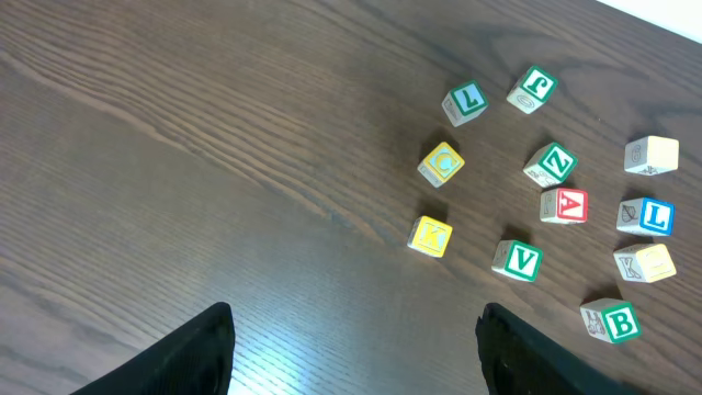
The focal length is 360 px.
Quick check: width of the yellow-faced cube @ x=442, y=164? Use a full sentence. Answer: The span of the yellow-faced cube @ x=442, y=164 from edge to edge is 1.5 in.
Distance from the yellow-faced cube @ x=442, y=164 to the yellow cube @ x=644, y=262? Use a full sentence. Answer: The yellow-faced cube @ x=442, y=164 lies at a distance from the yellow cube @ x=644, y=262 of about 8.2 in.
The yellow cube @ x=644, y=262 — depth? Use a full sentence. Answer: The distance between the lens and the yellow cube @ x=644, y=262 is 12.8 in.
